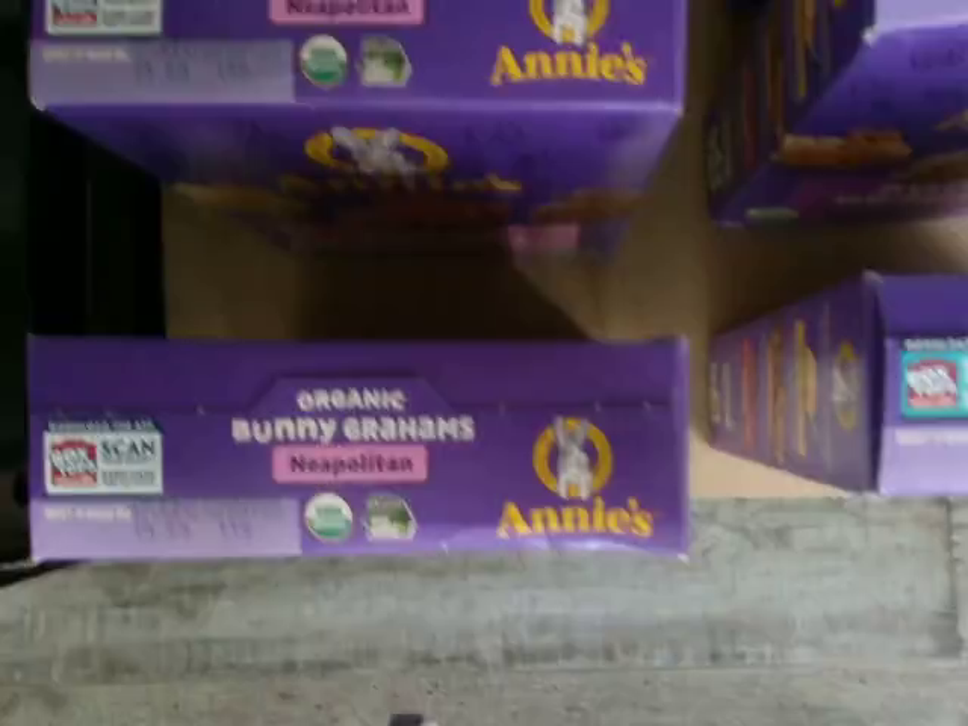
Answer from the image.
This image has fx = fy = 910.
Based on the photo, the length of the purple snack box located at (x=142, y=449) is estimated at 13.4 cm.
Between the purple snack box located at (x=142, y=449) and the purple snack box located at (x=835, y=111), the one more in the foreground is the purple snack box located at (x=142, y=449).
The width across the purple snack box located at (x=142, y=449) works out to 4.3 cm.
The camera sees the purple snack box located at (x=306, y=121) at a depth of 20.2 cm.
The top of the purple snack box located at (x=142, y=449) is 27.7 cm above the shelf.
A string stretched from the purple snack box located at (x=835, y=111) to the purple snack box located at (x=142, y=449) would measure 18.7 cm.
